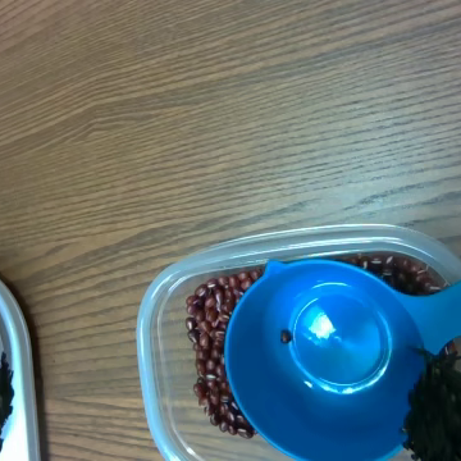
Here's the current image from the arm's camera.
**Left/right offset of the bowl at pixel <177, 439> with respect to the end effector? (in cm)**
left 2.0 cm

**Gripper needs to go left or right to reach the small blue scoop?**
right

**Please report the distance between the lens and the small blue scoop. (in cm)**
19.7 cm

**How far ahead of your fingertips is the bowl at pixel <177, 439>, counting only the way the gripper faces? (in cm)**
7.4 cm

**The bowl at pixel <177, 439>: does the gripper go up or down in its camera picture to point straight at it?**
down

